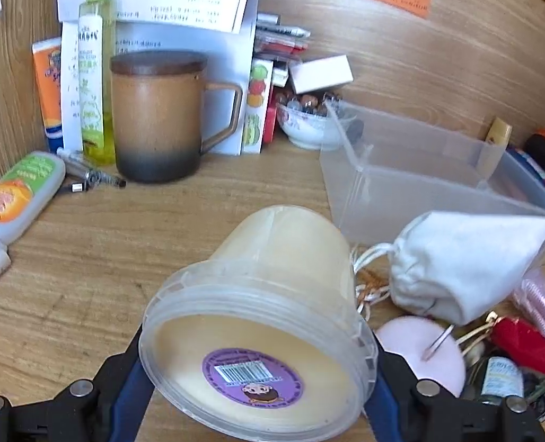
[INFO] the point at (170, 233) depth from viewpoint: 242 mm
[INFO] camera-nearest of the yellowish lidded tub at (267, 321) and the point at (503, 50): the yellowish lidded tub at (267, 321)
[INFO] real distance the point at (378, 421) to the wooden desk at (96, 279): 191 mm
